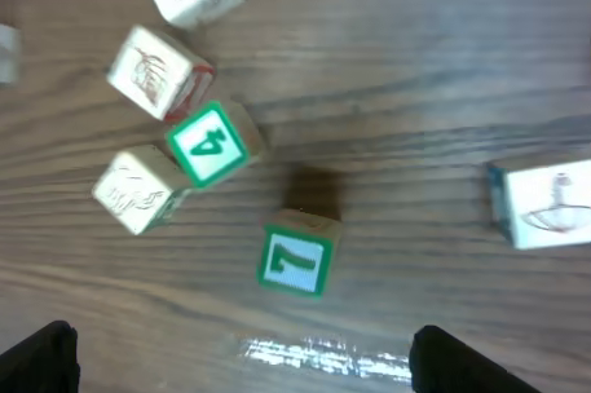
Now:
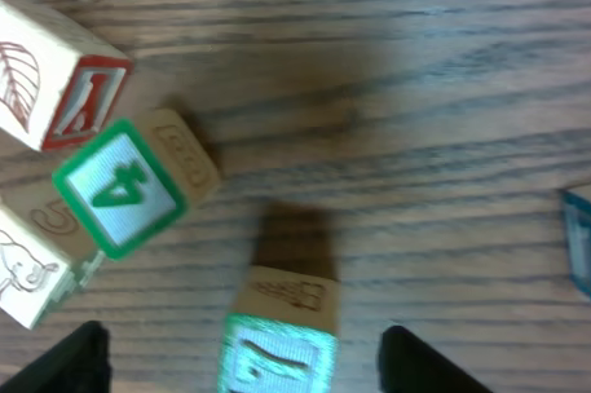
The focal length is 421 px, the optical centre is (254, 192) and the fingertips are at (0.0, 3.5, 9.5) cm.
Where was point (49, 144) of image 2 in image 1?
[167, 116]
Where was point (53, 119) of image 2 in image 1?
[172, 101]
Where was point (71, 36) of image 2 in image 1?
[186, 53]
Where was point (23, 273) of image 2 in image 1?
[140, 197]
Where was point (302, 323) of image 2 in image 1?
[313, 235]
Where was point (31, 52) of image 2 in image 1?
[164, 61]
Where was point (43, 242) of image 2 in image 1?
[155, 177]
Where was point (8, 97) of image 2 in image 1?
[146, 87]
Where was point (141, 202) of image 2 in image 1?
[220, 152]
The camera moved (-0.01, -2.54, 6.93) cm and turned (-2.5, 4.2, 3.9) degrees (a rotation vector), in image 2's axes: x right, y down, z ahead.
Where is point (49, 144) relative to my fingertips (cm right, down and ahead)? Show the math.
In image 1: (167, 116)
Lens distortion: small
Without the rotation = (167, 116) rotated by (2.5, -4.2, -3.9) degrees = (128, 103)
Parallax in x = 128 - 49 = 79 px
Pixels from centre = 128 - 254 = -126 px
Depth = (focal length * move right - pixels from centre * move ahead) / parallax = (421 * (-0.01) - (-126) * 6.93) / 79 = (-4.21 - (-873.18)) / 79 = 868.97 / 79 = 11.0 cm
Right of the camera = (x - centre x) * depth / focal length = (49 - 254) * 11.0 / 421 = -5.4 cm
Down from the camera = (y - centre y) * depth / focal length = (144 - 192) * 11.0 / 421 = -1.3 cm
From the fingertips = (right, down, depth) - fingertips = (-5.4, -1.3, 11.0) - (0.0, 3.5, 9.5) = (-5.4, -4.8, 1.5) cm
Between the fingers? no
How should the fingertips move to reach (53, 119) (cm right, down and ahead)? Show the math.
In image 1: (172, 101)
Lens distortion: small
Without the rotation = (172, 101) rotated by (2.5, -4.2, -3.9) degrees = (132, 87)
Parallax in x = 132 - 53 = 79 px
Pixels from centre = 132 - 254 = -122 px
Depth = (focal length * move right - pixels from centre * move ahead) / parallax = (421 * (-0.01) - (-122) * 6.93) / 79 = (-4.21 - (-845.46)) / 79 = 841.25 / 79 = 10.6 cm
Right of the camera = (x - centre x) * depth / focal length = (53 - 254) * 10.6 / 421 = -5.1 cm
Down from the camera = (y - centre y) * depth / focal length = (119 - 192) * 10.6 / 421 = -1.8 cm
From the fingertips = (right, down, depth) - fingertips = (-5.1, -1.8, 10.6) - (0.0, 3.5, 9.5) = (-5.1, -5.3, 1.1) cm
Between the fingers? no
